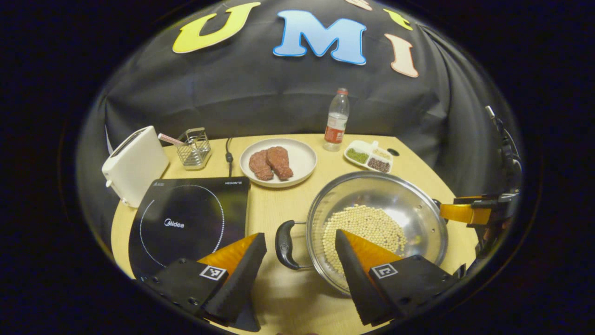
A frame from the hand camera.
In the comparison between the spot at pixel (257, 136) and the induction cooktop near (188, 223), the closer to the camera is the induction cooktop near (188, 223).
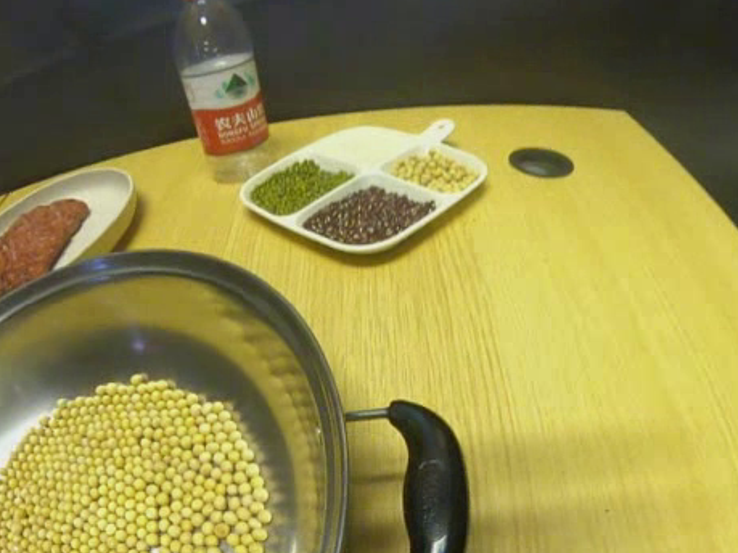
In the comparison between the spot at pixel (243, 177) and the steel pot near (100, 523), the closer to the camera is the steel pot near (100, 523).
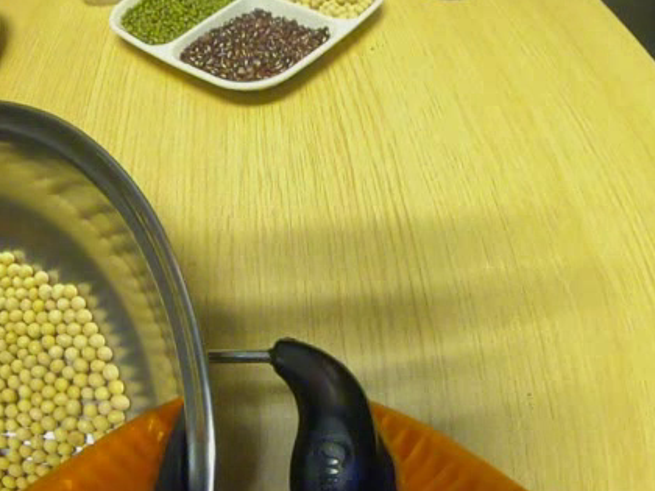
In the comparison between the spot at pixel (523, 357) and the wooden table near (509, 178), the closer to the camera is the spot at pixel (523, 357).
